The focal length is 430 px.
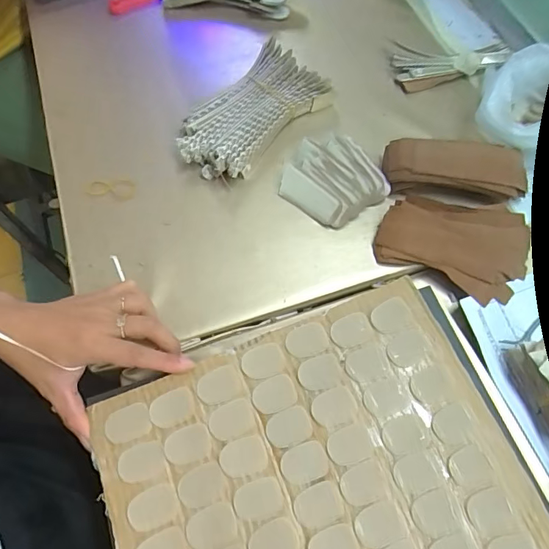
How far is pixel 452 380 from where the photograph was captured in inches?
13.49

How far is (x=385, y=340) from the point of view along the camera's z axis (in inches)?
14.09

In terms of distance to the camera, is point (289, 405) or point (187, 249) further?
point (187, 249)

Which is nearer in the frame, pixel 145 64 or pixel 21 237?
pixel 145 64

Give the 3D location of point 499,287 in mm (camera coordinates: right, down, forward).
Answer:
(204, 11, 392)

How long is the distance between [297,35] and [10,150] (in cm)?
50.5

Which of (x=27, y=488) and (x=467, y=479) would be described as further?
(x=27, y=488)

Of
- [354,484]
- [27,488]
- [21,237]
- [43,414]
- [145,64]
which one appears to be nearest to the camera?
[354,484]

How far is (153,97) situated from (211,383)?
36.3 centimetres

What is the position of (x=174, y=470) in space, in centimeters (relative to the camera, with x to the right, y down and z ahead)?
(-7.4, 14.5, 31.8)

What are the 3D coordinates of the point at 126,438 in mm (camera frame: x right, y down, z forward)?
(-112, 124, 327)

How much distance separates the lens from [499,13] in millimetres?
515

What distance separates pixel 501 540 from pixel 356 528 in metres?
0.100

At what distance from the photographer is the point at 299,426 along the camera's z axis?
1.083ft

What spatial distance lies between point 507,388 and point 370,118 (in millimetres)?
324

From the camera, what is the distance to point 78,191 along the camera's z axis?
0.437 m

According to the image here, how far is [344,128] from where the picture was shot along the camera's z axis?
0.501 meters

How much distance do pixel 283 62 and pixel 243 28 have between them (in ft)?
0.336

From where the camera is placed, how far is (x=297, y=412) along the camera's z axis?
1.098ft

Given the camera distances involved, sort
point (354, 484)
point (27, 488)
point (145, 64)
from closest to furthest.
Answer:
1. point (354, 484)
2. point (27, 488)
3. point (145, 64)

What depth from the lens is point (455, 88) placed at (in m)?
0.500

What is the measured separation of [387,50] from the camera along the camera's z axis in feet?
1.677

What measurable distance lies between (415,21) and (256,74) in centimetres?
21.4
